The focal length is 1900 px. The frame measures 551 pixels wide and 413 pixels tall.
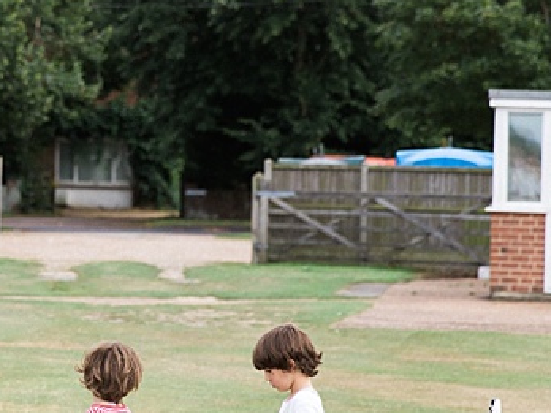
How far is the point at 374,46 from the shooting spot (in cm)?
5541

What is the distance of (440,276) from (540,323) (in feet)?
33.8

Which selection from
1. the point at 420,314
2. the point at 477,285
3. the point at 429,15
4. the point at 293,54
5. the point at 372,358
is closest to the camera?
the point at 372,358

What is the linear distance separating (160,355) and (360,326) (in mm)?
4125

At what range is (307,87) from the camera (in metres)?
56.7

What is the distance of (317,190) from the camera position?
3476 cm

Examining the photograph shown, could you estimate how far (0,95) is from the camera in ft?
164

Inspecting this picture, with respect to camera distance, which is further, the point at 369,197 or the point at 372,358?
the point at 369,197

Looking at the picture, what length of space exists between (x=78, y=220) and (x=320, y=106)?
411 inches

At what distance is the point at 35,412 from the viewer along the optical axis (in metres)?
13.7

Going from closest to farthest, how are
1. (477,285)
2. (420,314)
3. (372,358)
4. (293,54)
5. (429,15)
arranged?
(372,358), (420,314), (477,285), (429,15), (293,54)

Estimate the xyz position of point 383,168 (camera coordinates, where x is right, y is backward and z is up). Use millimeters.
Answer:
(1947, -34659, 689)

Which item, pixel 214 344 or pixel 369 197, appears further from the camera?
pixel 369 197

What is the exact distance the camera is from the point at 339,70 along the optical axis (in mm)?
57370

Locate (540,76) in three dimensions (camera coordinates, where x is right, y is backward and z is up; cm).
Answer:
(598, -4380, 295)

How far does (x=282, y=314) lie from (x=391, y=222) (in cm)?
1062

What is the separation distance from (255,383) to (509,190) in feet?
35.4

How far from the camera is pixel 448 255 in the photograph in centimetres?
3430

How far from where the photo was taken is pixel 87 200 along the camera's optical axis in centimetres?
7471

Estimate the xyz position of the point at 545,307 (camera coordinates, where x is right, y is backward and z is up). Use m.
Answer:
(3.51, -25.32, -1.32)

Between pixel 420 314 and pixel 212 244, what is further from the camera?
pixel 212 244

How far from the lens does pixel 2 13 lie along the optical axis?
1947 inches

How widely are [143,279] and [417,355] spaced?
12.2 m
